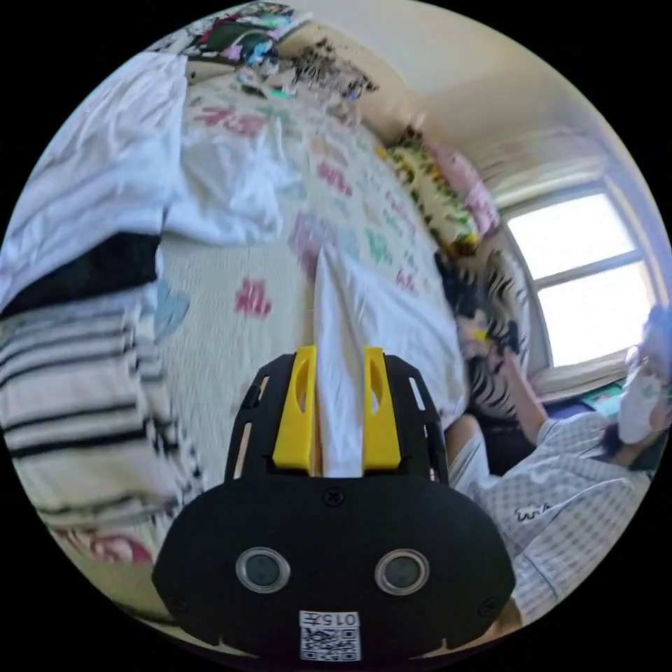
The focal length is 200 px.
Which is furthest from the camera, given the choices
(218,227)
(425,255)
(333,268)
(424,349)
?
(425,255)

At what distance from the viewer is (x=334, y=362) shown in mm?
312

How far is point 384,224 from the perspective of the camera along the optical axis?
57.4cm

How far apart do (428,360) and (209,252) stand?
0.560m

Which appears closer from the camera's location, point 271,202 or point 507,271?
point 271,202

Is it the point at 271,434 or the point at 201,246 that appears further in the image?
the point at 201,246

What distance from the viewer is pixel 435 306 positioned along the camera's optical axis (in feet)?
2.305

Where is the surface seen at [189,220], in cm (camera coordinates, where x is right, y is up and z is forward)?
(-17.2, 14.1, 15.8)

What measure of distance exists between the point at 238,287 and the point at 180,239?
110 millimetres

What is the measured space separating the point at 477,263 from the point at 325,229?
1372 millimetres

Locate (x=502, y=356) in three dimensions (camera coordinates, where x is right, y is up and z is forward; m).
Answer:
(0.844, -0.066, 0.810)

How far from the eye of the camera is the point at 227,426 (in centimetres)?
19.3

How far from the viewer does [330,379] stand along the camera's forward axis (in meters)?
0.301

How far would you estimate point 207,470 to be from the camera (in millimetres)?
161

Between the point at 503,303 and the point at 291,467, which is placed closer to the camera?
the point at 291,467

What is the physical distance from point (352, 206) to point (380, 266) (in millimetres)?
198

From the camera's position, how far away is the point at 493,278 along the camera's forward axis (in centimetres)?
99.0

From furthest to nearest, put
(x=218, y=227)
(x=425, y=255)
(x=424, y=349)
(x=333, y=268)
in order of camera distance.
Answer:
(x=425, y=255), (x=424, y=349), (x=333, y=268), (x=218, y=227)

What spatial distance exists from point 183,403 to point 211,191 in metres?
0.251

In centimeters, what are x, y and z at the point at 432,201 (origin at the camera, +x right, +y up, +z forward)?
(61.5, 94.1, 102.1)

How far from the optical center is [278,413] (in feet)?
0.253

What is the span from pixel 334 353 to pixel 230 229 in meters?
0.237

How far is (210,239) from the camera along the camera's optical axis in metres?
0.192
